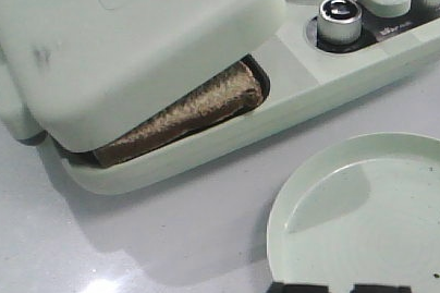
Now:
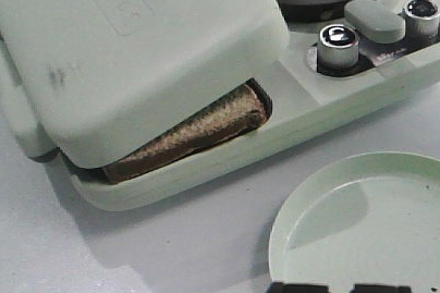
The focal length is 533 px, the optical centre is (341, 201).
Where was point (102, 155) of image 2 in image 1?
[92, 138]
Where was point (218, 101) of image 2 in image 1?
[212, 80]
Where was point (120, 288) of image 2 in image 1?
[115, 273]
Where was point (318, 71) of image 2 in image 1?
[318, 47]
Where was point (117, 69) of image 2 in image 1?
[105, 46]
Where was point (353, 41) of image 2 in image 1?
[355, 15]
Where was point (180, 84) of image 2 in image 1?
[172, 63]
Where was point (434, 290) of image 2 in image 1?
[436, 276]
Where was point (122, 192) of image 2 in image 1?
[114, 175]
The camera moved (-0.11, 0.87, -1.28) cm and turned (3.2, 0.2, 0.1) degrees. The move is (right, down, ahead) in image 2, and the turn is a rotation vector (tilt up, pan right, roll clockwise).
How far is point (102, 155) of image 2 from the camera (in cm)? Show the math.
Same point in image 1: (92, 138)
Lens distortion: small
With the camera's turn undone = (92, 138) rotated by (-3.2, -0.2, -0.1) degrees = (91, 168)
Disparity in y = 168 − 155 = 13 px
Pixels from centre = 168 − 201 = -33 px
Depth = (focal length × move down − pixels from centre × move ahead) / disparity = (533 × 0.87 − (-33) × (-1.28)) / 13 = (463.71 − 42.24) / 13 = 421.47 / 13 = 32.4 cm
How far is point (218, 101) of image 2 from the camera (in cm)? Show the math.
Same point in image 1: (212, 80)
Lens distortion: small
With the camera's turn undone = (212, 80) rotated by (-3.2, -0.2, -0.1) degrees = (211, 111)
Disparity in y = 111 − 101 = 10 px
Pixels from centre = 111 − 201 = -90 px
Depth = (focal length × move down − pixels from centre × move ahead) / disparity = (533 × 0.87 − (-90) × (-1.28)) / 10 = (463.71 − 115.2) / 10 = 348.51 / 10 = 34.9 cm
